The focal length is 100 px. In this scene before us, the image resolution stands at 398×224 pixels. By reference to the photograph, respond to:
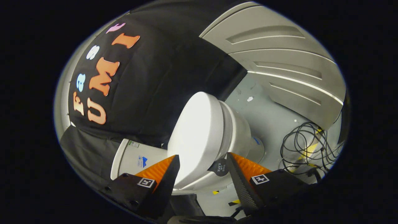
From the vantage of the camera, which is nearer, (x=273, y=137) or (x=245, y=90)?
(x=273, y=137)

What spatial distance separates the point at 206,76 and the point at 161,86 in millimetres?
539

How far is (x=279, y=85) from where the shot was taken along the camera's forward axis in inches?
10.75

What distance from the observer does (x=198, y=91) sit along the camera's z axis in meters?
1.194

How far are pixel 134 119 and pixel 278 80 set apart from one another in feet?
4.515

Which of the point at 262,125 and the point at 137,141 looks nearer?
the point at 262,125

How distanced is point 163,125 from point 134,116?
0.417 metres

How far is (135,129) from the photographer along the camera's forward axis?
3.656ft

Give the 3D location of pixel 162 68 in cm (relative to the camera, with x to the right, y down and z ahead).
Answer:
(-40.7, -53.1, 87.8)

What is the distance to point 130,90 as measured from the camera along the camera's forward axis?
843 mm

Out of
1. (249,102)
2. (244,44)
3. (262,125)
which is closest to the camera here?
(244,44)

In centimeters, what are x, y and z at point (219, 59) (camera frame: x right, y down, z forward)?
(21.8, -74.3, 102.5)

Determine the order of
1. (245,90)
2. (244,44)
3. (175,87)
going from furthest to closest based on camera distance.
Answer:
(175,87) → (245,90) → (244,44)

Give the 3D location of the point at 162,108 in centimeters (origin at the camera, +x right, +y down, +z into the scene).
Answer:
(-47.4, -6.9, 113.2)

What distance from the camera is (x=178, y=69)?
37.19 inches

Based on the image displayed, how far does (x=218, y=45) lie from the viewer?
28.8cm

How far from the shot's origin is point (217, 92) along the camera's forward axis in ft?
4.272

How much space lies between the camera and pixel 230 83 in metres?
1.272

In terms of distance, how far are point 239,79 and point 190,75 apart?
661 mm

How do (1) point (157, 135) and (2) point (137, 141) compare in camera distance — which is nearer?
(2) point (137, 141)

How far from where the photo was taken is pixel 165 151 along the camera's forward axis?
579 millimetres

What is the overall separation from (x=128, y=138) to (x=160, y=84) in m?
0.943

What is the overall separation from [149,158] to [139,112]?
0.780m
